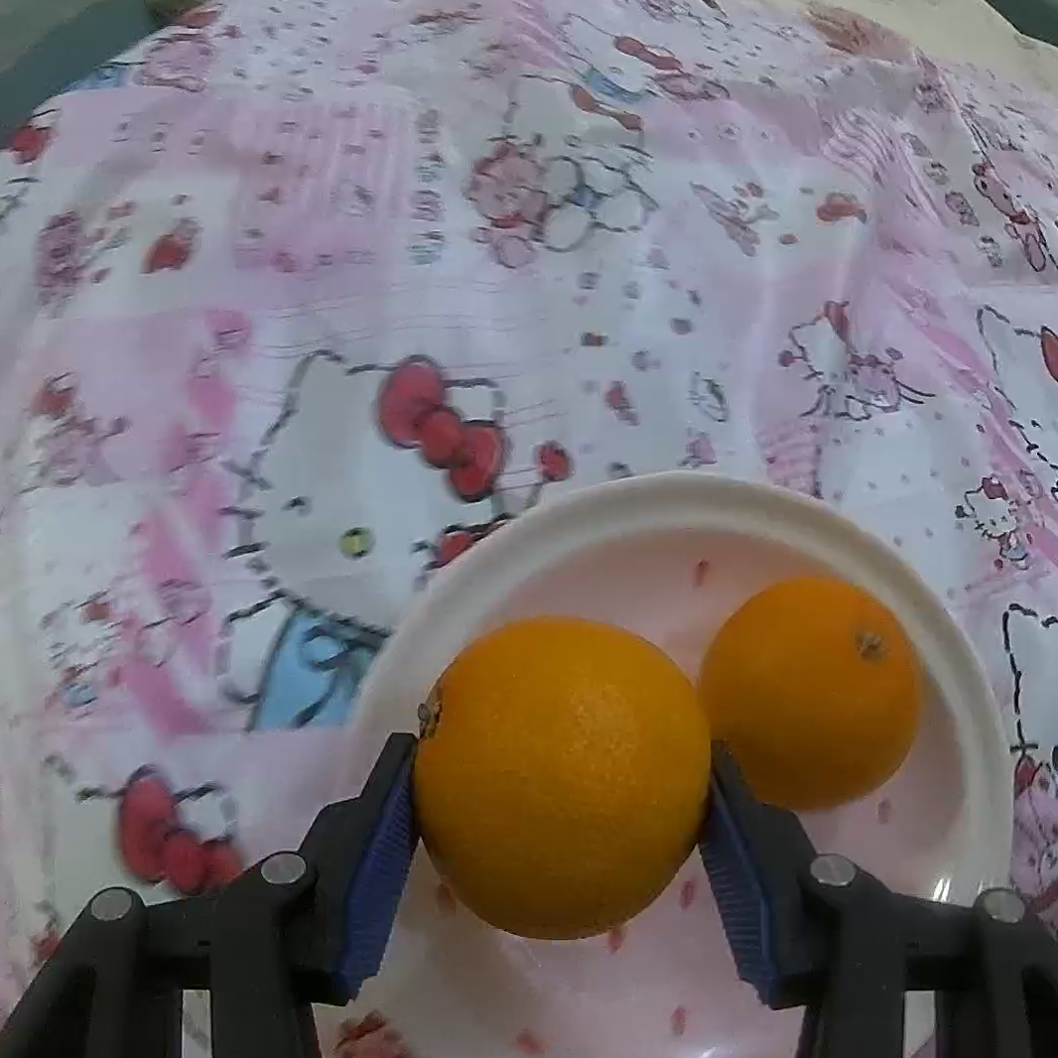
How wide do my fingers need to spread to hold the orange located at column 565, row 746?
about 49 mm
